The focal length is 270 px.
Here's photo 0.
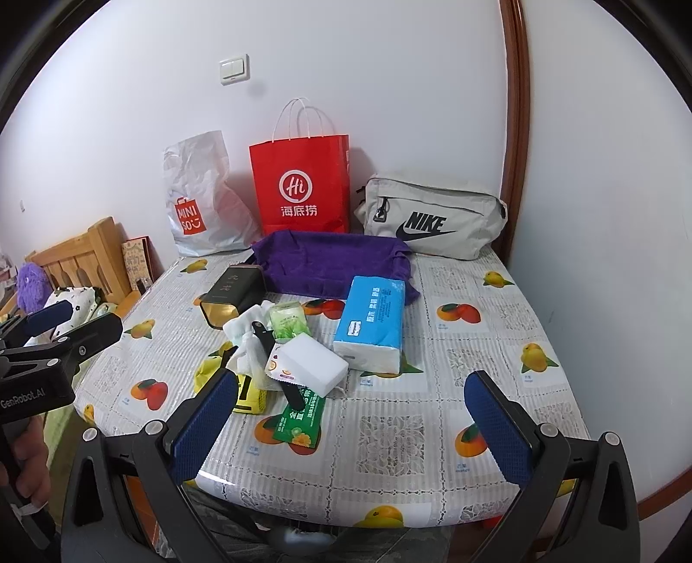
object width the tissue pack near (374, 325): 8.7cm.
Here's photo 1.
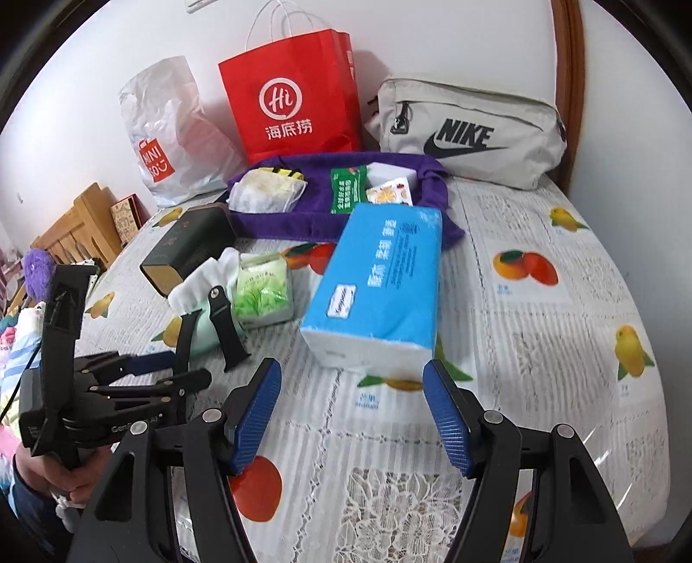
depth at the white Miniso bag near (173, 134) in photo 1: 34.5cm.
